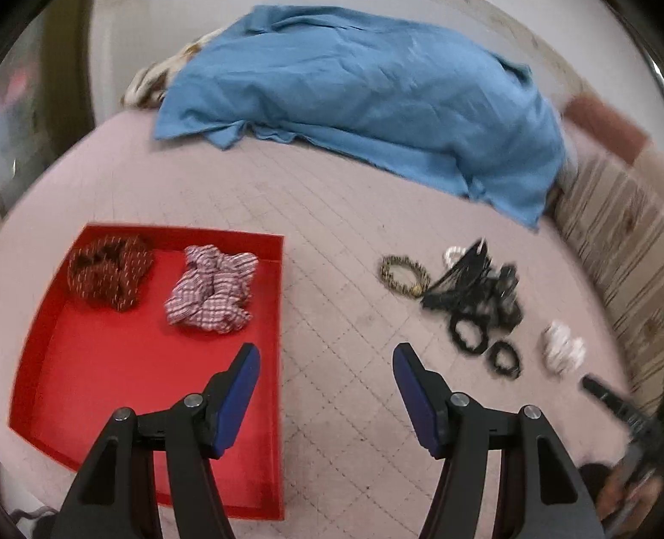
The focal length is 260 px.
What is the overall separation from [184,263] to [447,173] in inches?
21.45

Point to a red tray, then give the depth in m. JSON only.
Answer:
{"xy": [116, 377], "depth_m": 0.145}

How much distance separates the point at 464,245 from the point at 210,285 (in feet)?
1.201

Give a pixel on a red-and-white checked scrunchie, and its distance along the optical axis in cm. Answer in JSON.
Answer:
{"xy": [213, 289], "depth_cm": 20.3}

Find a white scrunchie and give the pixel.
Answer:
(561, 347)

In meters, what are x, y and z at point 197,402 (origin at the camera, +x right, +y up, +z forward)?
(-0.048, -0.048, 0.076)

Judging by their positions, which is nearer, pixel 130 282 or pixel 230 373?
pixel 230 373

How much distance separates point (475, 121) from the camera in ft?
1.442

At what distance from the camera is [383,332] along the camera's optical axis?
0.246 meters

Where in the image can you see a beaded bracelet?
(404, 275)

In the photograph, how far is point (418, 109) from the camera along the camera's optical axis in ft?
1.440

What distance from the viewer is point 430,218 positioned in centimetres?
40.5

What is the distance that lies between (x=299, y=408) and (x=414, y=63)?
618 millimetres

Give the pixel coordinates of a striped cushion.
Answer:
(619,249)

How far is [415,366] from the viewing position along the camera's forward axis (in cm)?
9.1

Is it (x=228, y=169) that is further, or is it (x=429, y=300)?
(x=228, y=169)

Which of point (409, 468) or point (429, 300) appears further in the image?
point (429, 300)

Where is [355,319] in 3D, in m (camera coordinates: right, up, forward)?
(0.022, -0.048, 0.248)

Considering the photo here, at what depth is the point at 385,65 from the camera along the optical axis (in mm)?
408

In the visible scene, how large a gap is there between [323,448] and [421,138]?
556mm

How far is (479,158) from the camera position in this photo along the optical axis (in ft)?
1.619

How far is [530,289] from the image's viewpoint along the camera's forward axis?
1.175 ft

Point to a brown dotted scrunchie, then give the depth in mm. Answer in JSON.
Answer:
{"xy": [110, 273], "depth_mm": 172}
